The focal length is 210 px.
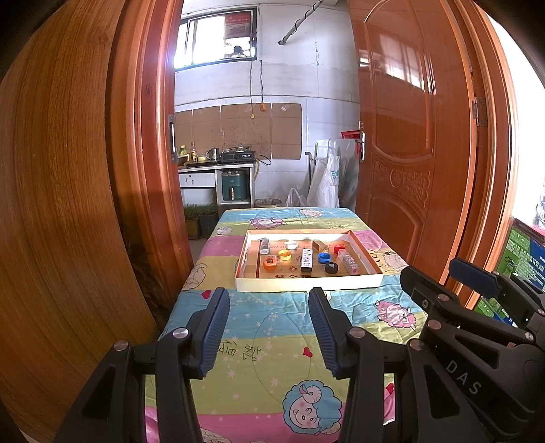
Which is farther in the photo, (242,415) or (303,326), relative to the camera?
(303,326)

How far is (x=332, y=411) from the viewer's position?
7.03 inches

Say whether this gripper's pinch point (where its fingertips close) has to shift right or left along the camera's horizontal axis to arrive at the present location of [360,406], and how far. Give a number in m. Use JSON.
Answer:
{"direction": "right", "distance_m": 0.026}

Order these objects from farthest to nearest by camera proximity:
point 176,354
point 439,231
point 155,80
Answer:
point 439,231 > point 155,80 > point 176,354

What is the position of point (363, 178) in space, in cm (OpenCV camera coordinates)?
(57.0, -37.0, 115.9)

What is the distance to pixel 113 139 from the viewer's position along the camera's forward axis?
9.24 inches

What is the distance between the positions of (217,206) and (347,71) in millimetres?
2214

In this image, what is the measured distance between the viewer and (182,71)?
1.724 meters

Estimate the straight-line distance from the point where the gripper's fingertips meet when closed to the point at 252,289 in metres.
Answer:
0.273

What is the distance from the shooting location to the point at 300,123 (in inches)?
81.45

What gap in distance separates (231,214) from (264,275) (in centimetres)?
43.6

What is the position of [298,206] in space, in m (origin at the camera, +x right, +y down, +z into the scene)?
(0.214, -0.246, 1.593)

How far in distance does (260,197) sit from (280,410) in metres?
2.259

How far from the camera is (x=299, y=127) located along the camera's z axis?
6.848 ft

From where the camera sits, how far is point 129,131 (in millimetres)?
240

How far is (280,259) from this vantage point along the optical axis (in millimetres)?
494

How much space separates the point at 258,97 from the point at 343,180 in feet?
4.274

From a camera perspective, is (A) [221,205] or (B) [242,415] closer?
(B) [242,415]

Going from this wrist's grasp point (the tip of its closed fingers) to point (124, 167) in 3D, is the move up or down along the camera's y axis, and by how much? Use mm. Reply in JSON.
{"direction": "up", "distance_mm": 147}

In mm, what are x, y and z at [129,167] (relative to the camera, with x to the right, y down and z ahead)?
(-224, -112, 262)

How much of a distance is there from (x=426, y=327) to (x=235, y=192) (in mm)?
2008

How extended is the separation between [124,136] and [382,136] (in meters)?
1.087

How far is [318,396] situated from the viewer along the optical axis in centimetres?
20.2

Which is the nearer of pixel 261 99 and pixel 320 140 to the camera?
pixel 261 99

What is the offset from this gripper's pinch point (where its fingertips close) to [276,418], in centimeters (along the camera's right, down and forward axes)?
(0.6, 17.6, 4.7)

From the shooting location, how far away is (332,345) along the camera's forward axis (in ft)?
0.247

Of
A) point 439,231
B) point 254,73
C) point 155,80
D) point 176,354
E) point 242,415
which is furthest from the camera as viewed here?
point 254,73
